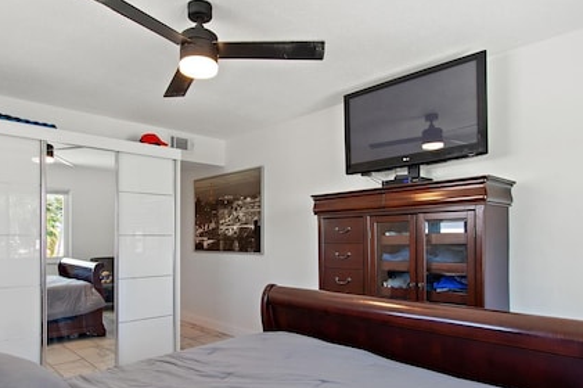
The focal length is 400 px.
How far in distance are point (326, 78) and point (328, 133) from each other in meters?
0.86

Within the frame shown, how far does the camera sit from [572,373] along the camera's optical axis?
1.52m

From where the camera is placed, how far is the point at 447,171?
11.2 feet

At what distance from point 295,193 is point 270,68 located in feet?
5.26

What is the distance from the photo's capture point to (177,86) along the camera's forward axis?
2.60 metres

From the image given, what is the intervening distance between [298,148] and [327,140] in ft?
1.32

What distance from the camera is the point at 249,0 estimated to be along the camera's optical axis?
7.60ft

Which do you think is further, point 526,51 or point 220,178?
point 220,178

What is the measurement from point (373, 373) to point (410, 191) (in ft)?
5.29

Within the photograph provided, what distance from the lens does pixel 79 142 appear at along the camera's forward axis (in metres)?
3.60

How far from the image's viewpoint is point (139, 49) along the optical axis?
2814mm

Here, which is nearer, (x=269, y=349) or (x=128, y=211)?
(x=269, y=349)

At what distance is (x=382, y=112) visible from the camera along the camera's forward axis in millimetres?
3423

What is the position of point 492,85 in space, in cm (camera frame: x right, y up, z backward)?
(145, 78, -321)

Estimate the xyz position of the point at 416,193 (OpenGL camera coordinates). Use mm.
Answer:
(863, -8, -2951)

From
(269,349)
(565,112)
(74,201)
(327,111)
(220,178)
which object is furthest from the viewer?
(220,178)

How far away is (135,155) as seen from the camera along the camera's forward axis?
13.1ft

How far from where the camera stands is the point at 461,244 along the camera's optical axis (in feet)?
9.07

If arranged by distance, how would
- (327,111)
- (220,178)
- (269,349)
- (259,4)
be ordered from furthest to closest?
(220,178), (327,111), (259,4), (269,349)

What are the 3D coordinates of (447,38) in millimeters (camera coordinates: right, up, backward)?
(1011, 1008, -2885)

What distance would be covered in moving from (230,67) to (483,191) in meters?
1.99

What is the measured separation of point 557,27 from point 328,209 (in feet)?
6.24
